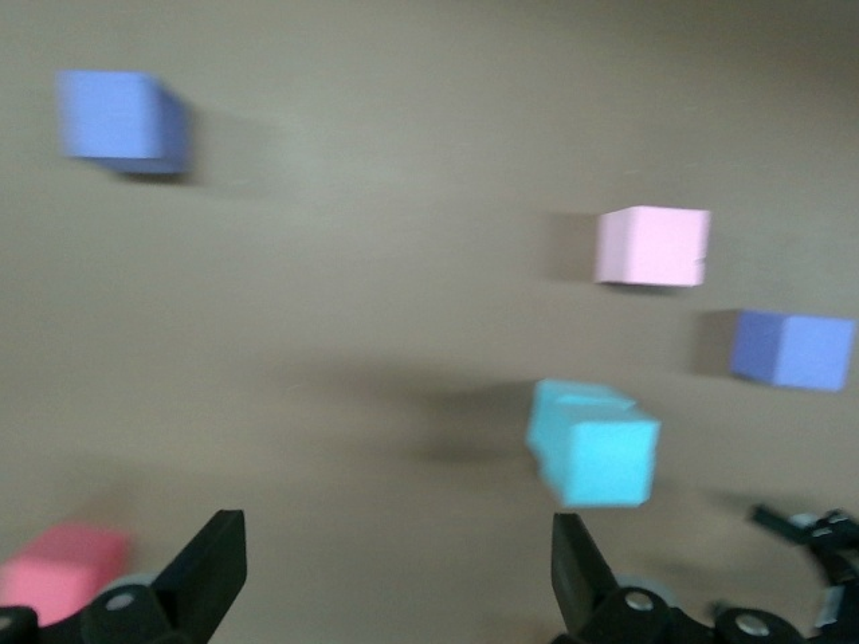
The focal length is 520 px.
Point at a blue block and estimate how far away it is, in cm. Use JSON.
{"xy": [783, 349], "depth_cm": 42.4}
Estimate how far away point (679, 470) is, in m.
0.494
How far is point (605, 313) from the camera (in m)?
0.470
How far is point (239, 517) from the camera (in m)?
0.147
